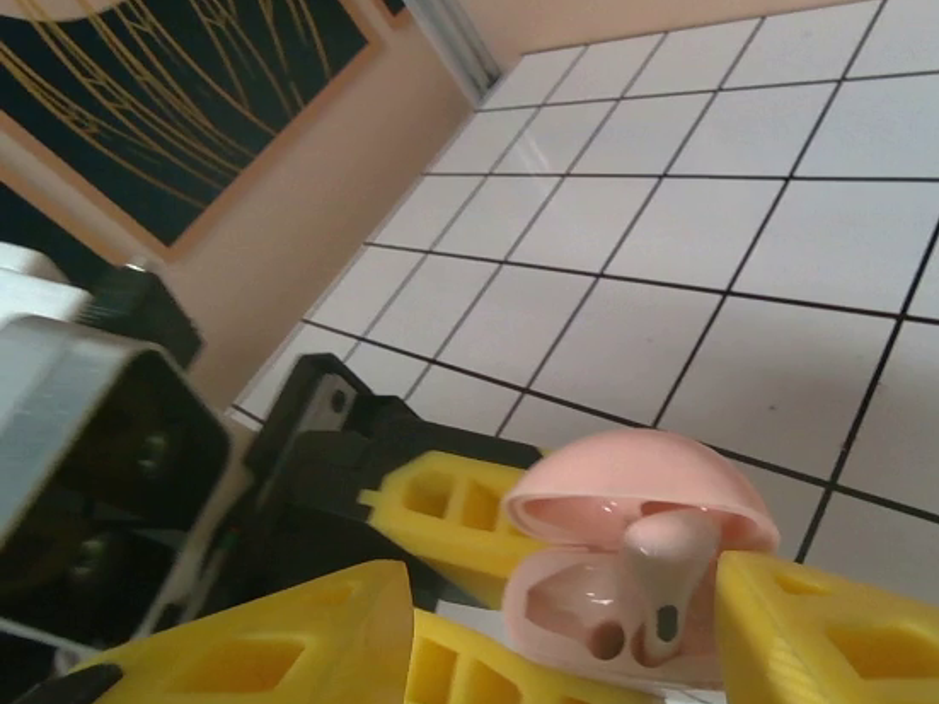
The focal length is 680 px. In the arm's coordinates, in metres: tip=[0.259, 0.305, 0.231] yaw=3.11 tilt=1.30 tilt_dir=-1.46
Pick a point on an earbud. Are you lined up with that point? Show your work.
Earbud: at (655, 585)
Spot straight below the gripper: (632, 656)
Gap right in the image ≈ 0.009 m
Gap up in the image ≈ 0.007 m
Image right, in the arm's axes = (cos(yaw), sin(yaw)) = (cos(3.11), sin(3.11)) = (-1.000, 0.032)
Image up, in the arm's axes = (-sin(yaw), cos(yaw)) = (-0.032, -1.000)
Move = gap right · image right + gap up · image up = 0.009 · (-1.000, 0.032) + 0.007 · (-0.032, -1.000) = (-0.009, -0.007) m
Target = tip + move = (0.259, 0.305) + (-0.009, -0.007) = (0.250, 0.298) m
Distance to move = √((-0.009)² + (-0.007)²) = 0.011 m
Lined up (within 0.02 m)? 0.011 < 0.02, so yes
